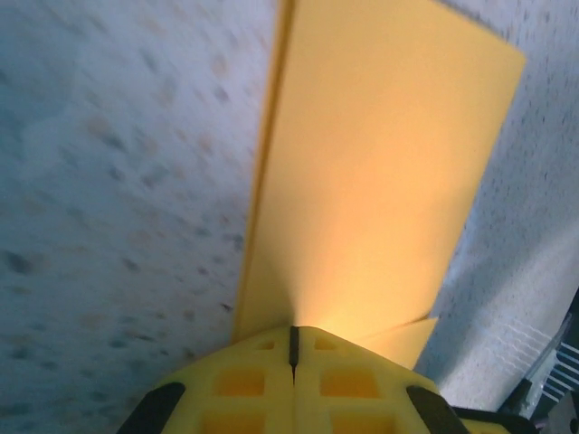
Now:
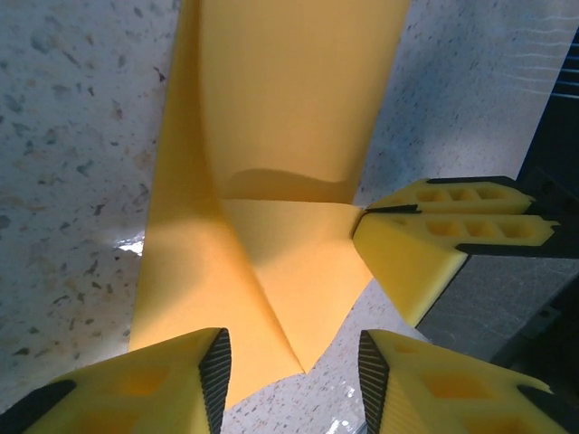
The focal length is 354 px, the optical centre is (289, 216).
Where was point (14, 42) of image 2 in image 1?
[96, 352]
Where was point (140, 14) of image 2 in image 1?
[205, 272]
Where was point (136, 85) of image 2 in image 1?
[204, 327]
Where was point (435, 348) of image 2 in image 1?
on the gripper
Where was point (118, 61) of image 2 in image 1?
[186, 317]
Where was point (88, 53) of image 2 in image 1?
[159, 326]
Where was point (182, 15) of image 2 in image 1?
[244, 250]
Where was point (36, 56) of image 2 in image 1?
[115, 351]
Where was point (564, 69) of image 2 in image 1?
out of view
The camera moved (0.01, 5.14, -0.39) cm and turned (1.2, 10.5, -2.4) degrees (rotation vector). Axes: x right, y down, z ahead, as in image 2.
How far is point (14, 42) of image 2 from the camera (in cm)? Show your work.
Match in image 1: (96, 352)
Lens distortion: small
Without the rotation = (96, 352) rotated by (-1.2, -10.5, 2.4) degrees = (-8, 369)
Shift in y = 369 - 42 = 327 px
Pixels from centre = 369 - 216 = 153 px
Depth = (focal length * move down - pixels from centre * move ahead) / shift = (354 * 5.14 - 153 * (-0.39)) / 327 = (1819.56 - (-59.67)) / 327 = 1879.23 / 327 = 5.7 cm
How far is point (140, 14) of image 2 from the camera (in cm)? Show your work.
Match in image 1: (205, 272)
Lens distortion: small
Without the rotation = (205, 272) rotated by (-1.2, -10.5, 2.4) degrees = (129, 278)
Shift in y = 278 - 14 = 264 px
Pixels from centre = 278 - 216 = 62 px
Depth = (focal length * move down - pixels from centre * move ahead) / shift = (354 * 5.14 - 62 * (-0.39)) / 264 = (1819.56 - (-24.18)) / 264 = 1843.74 / 264 = 7.0 cm
